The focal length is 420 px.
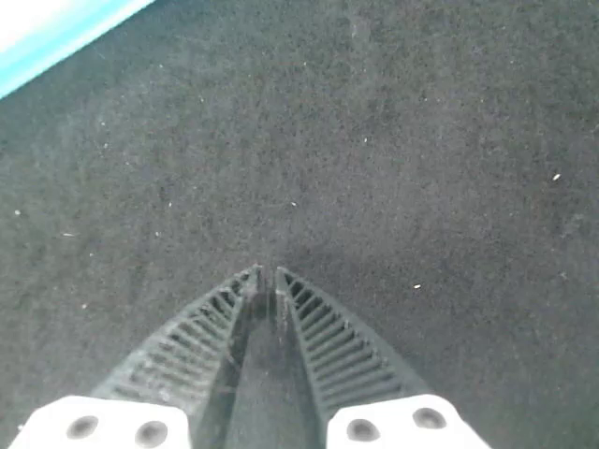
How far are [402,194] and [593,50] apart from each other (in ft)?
0.287

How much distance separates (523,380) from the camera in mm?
145

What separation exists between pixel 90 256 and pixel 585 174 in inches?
7.05

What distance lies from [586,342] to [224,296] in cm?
12.4

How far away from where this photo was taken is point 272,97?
0.512ft

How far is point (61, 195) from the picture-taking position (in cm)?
15.7

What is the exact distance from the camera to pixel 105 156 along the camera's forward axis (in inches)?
6.18

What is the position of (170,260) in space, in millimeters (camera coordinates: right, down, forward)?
(-44, 15, 153)

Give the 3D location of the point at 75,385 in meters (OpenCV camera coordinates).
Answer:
(-0.078, 0.059, 0.151)

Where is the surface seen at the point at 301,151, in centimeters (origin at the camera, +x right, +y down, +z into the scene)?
(0.3, -2.5, 15.4)

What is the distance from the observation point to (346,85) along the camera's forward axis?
0.509 ft

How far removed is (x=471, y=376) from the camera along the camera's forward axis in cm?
14.6

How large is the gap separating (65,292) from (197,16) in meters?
0.112

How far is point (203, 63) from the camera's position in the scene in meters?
0.158

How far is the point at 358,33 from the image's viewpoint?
0.156 metres

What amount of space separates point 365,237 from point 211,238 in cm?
5.6

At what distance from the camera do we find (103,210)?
0.156m

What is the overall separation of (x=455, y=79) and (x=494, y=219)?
0.052 meters
